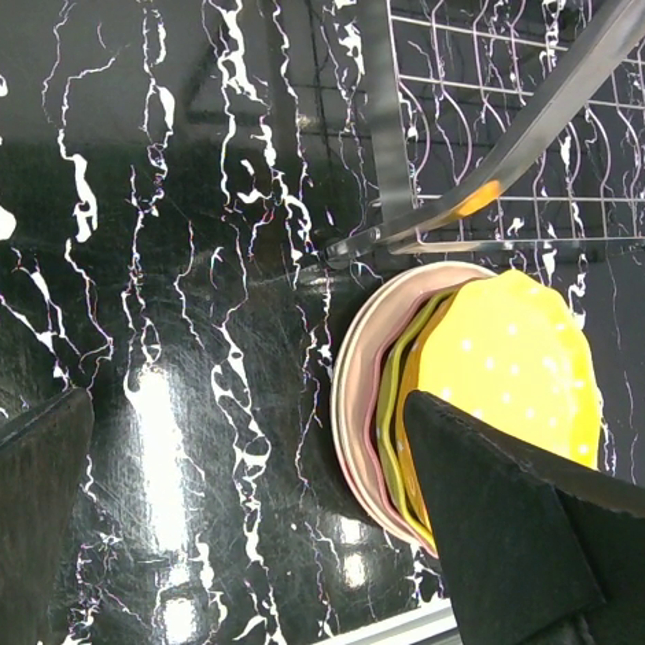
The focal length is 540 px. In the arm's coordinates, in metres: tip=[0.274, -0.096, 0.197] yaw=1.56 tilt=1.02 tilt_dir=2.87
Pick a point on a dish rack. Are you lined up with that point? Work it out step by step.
Dish rack: pixel (523, 133)
Spot straight below the gripper: (132, 394)
Gap right in the image ~ 0.127 m
Gap up in the image ~ 0.111 m
Image right, in the arm's axes = (cos(yaw), sin(yaw)) = (cos(1.56), sin(1.56)) = (0.011, 1.000)
Image up, in the arm's axes = (-sin(yaw), cos(yaw)) = (-1.000, 0.011)
Move = gap right * image right + gap up * image up = 0.127 * (0.011, 1.000) + 0.111 * (-1.000, 0.011) = (-0.110, 0.128) m
New position = tip + move = (0.274, -0.096) + (-0.110, 0.128) = (0.164, 0.032) m
Distance to move = sqrt((-0.110)**2 + 0.128**2) = 0.169 m
Lined up (within 0.02 m)? 0.169 >= 0.02, so no
